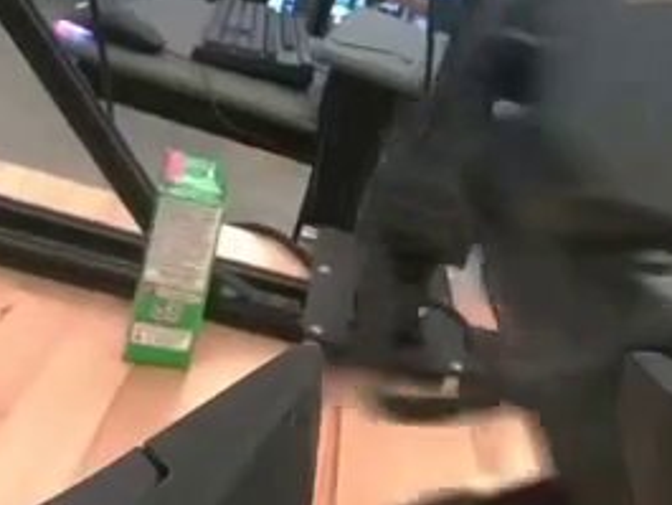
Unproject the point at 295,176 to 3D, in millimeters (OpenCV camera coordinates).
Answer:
(-48, -95, 1040)

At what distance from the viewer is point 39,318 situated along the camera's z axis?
1.830 ft

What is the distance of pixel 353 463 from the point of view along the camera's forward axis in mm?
506

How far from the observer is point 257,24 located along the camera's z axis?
124.1cm

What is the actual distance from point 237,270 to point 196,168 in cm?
15.5

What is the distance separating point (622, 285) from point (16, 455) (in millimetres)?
348

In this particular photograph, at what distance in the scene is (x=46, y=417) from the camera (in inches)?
18.51

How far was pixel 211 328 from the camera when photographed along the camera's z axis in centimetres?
60.6

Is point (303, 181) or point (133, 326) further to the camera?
point (303, 181)

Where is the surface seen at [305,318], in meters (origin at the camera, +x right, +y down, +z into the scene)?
(-0.020, 0.048, 0.603)

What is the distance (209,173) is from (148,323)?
101 mm

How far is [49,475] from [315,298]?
25.5 centimetres

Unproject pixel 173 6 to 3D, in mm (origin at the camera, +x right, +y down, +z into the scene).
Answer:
(-239, -369, 1252)

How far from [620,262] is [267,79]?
90.6cm

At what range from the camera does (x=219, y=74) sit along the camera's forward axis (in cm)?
102.6

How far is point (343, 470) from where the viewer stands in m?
0.496

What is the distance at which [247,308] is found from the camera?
2.005ft

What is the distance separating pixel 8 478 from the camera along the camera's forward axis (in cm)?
42.2

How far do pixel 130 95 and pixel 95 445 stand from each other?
612mm
